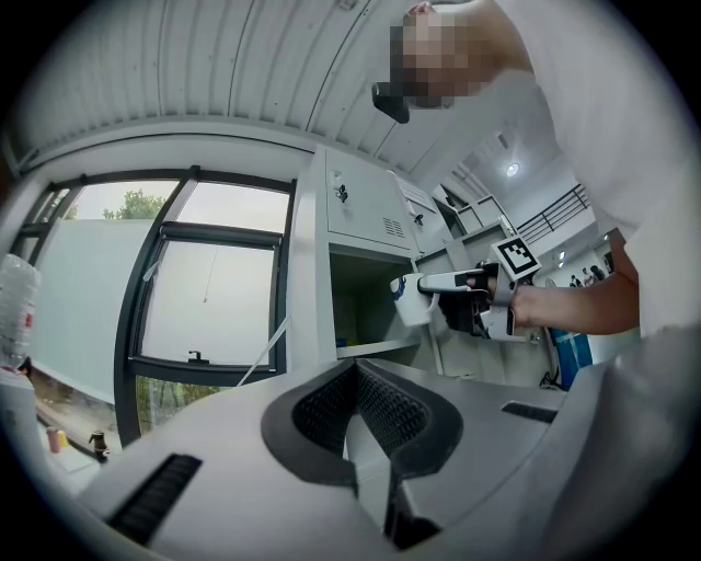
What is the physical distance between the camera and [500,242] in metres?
0.200

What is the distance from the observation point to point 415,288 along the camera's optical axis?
11.21 inches

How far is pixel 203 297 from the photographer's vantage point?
0.727 meters

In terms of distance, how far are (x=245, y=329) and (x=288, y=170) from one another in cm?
130.2

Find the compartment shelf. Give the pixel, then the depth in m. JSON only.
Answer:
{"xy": [378, 348], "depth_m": 0.350}

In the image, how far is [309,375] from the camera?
8.4cm

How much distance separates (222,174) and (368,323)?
5.465 ft

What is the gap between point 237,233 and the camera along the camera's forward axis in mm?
909

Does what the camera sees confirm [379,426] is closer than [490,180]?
Yes

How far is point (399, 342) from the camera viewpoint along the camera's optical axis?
38.7cm

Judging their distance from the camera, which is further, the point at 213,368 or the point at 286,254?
the point at 286,254

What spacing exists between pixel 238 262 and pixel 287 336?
1.817 feet

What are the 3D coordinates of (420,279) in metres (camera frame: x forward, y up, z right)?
(0.269, 0.000, 0.116)

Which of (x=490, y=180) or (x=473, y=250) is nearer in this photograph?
(x=473, y=250)

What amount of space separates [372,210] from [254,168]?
1.350 m

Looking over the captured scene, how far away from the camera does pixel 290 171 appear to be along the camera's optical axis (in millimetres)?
1251

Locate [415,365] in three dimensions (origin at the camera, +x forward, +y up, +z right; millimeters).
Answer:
(404, -233, 173)

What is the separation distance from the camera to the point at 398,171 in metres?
1.649
